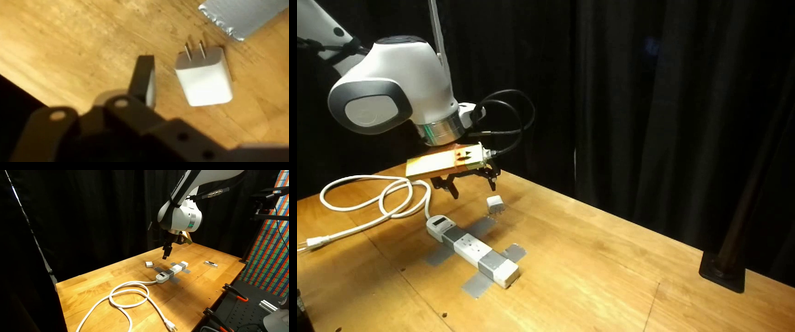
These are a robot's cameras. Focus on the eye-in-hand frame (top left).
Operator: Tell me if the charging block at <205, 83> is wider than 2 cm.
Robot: yes
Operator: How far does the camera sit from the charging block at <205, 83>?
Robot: 28.1 cm
